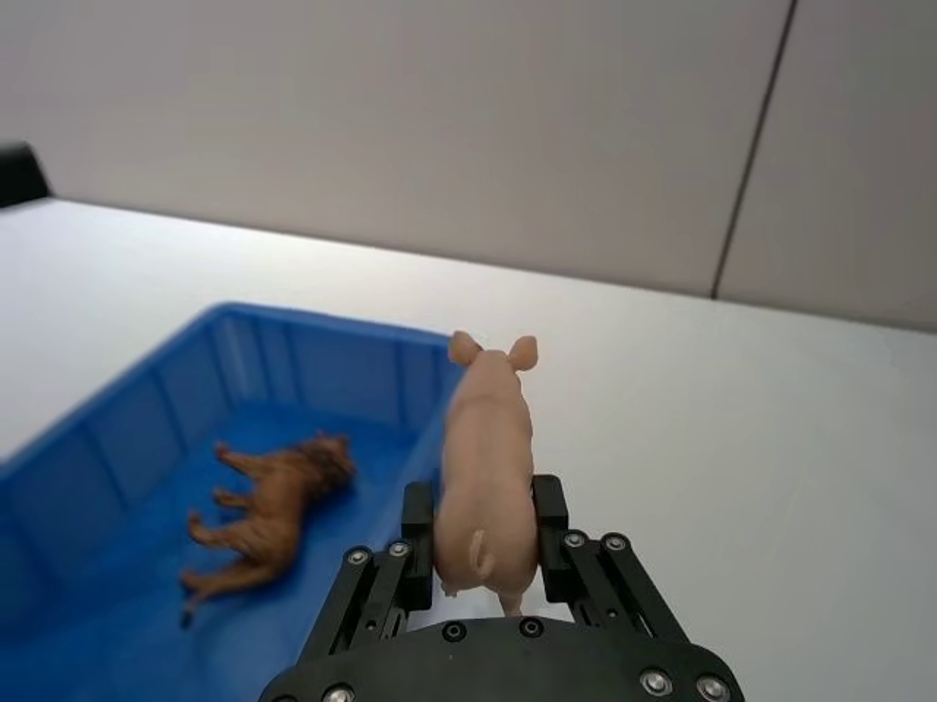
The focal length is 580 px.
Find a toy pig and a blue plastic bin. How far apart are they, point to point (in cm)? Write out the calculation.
Toy pig: at (486, 519), depth ≈ 14.9 cm
Blue plastic bin: at (98, 496), depth ≈ 28.6 cm
Difference across the image ≈ 19.2 cm
Depth difference = 28.6 - 14.9 = 13.7 cm
Distance = √(difference across the image² + depth difference²) = √(19.2² + 13.7²) = 23.6 cm
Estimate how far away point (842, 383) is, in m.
0.420
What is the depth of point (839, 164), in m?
0.441
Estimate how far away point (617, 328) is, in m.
0.479
